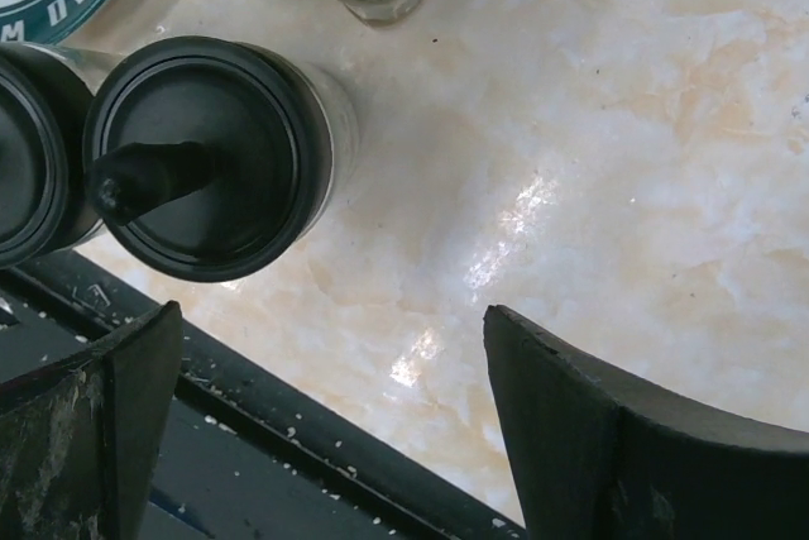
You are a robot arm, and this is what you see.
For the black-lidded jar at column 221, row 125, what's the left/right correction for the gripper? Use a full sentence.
The horizontal offset in the image from the tool tip to the black-lidded jar at column 221, row 125 is 1.0 inches to the left.
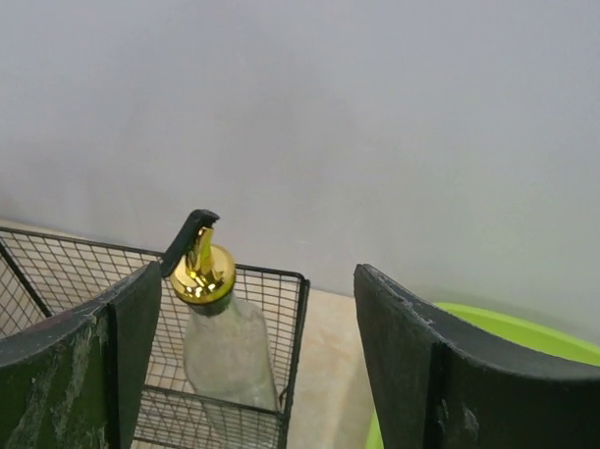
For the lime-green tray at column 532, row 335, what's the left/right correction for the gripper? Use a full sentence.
The horizontal offset in the image from the tool tip to the lime-green tray at column 532, row 335 is 11.4 inches to the right.
